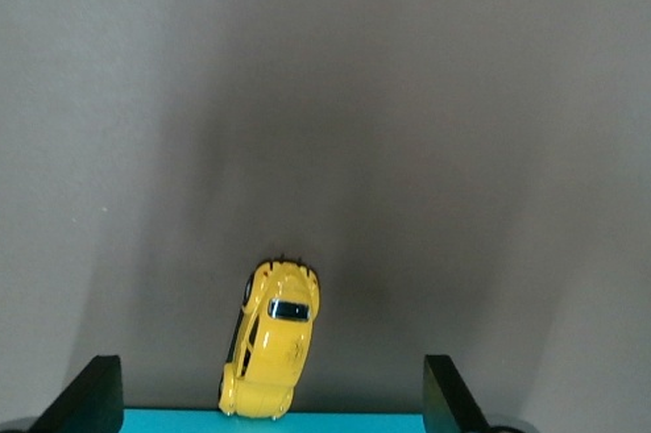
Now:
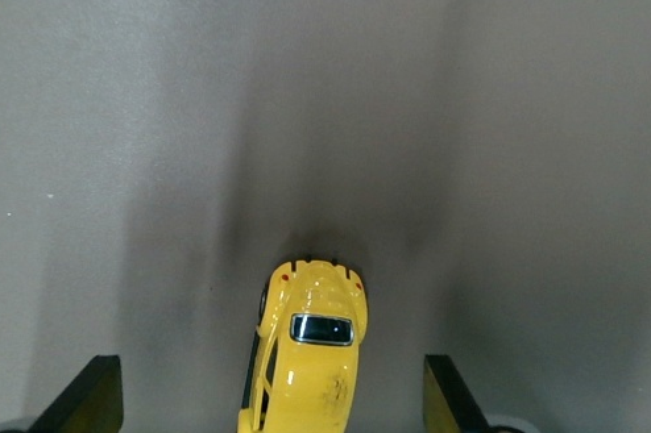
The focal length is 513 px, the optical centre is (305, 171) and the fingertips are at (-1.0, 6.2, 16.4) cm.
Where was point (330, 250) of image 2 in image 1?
[296, 254]
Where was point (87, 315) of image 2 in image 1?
[124, 294]
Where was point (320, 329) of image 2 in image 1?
[287, 310]
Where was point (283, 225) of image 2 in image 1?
[264, 235]
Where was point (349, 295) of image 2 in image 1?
[308, 288]
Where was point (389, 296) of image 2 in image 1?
[334, 287]
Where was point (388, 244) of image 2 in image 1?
[336, 252]
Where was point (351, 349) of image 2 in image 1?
[307, 324]
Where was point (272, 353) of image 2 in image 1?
[254, 325]
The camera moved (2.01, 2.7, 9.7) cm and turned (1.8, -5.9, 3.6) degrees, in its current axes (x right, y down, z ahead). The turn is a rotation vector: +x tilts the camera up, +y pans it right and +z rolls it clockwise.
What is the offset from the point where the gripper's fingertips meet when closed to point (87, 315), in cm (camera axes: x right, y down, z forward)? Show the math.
Match in image 1: (124, 294)
Lens distortion: small
Without the rotation = (124, 294) rotated by (-1.8, 5.9, -3.6) degrees = (189, 317)
Shift in x = 189 − 87 = 102 px
Pixels from centre = 189 − 305 = -116 px
Depth = (focal length × move right − pixels from centre × move ahead) ÷ shift = (513 × 2.01 − (-116) × 9.7) ÷ 102 = (1031.13 − (-1125.2)) ÷ 102 = 2156.33 ÷ 102 = 21.1 cm
Right of the camera = (x − centre x) × depth ÷ focal length = (87 − 305) × 21.1 ÷ 513 = -9.0 cm
Down from the camera = (y − centre y) × depth ÷ focal length = (315 − 171) × 21.1 ÷ 513 = 5.9 cm
From the fingertips = (right, down, depth) − fingertips = (-9.0, 5.9, 21.1) − (-1.0, 6.2, 16.4) = (-8.0, -0.3, 4.7) cm
Between the fingers? no
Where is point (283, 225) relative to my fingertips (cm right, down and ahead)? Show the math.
Match in image 1: (264, 235)
Lens distortion: small
Without the rotation = (264, 235) rotated by (-1.8, 5.9, -3.6) degrees = (321, 252)
Shift in x = 321 − 283 = 38 px
Pixels from centre = 321 − 305 = 16 px
Depth = (focal length × move right − pixels from centre × move ahead) ÷ shift = (513 × 2.01 − 16 × 9.7) ÷ 38 = (1031.13 − 155.2) ÷ 38 = 875.93 ÷ 38 = 23.1 cm
Right of the camera = (x − centre x) × depth ÷ focal length = (283 − 305) × 23.1 ÷ 513 = -1.0 cm
Down from the camera = (y − centre y) × depth ÷ focal length = (225 − 171) × 23.1 ÷ 513 = 2.4 cm
From the fingertips = (right, down, depth) − fingertips = (-1.0, 2.4, 23.1) − (-1.0, 6.2, 16.4) = (0.0, -3.8, 6.7) cm
Between the fingers? no
